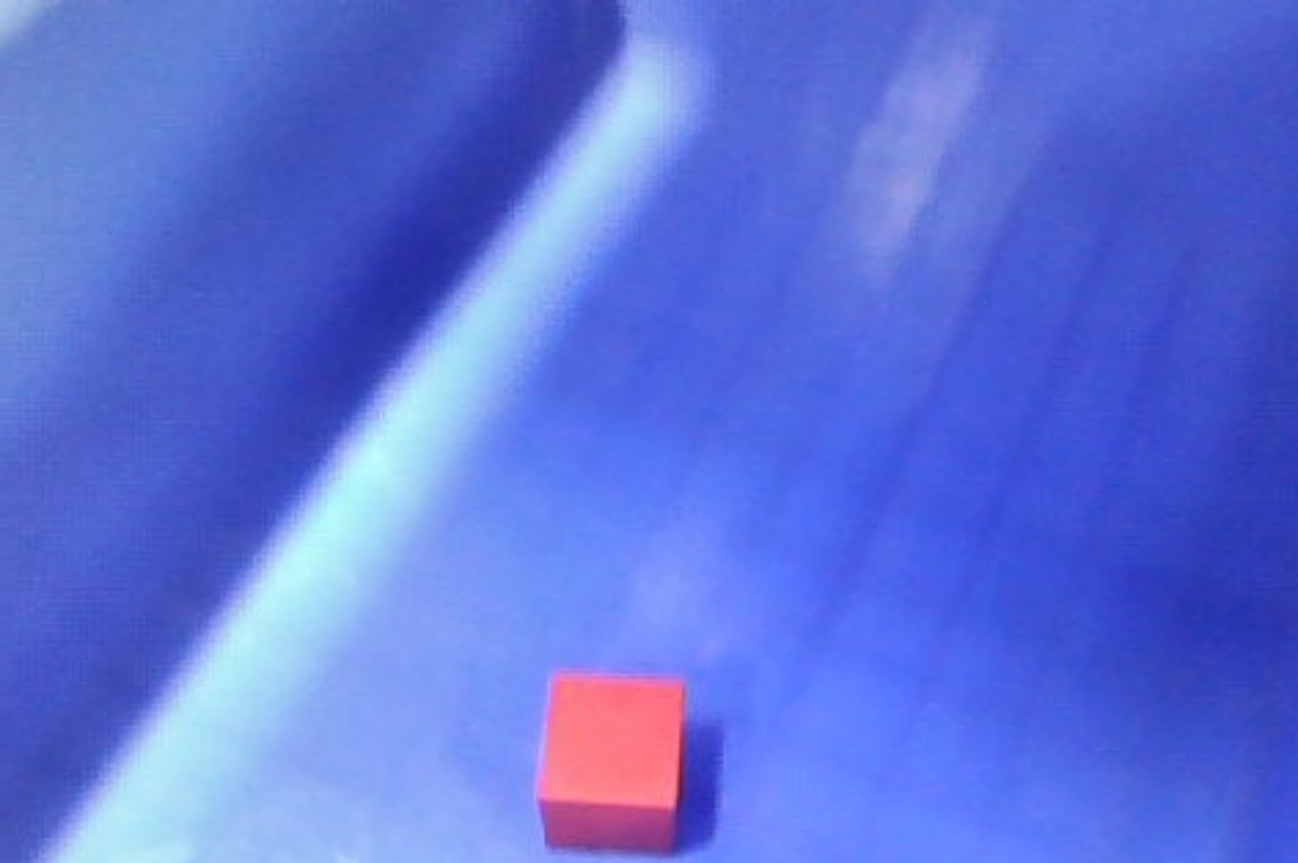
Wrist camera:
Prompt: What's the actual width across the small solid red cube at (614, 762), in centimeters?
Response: The small solid red cube at (614, 762): about 3.4 cm.

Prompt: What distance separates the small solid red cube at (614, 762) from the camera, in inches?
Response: About 13.7 in from the camera.

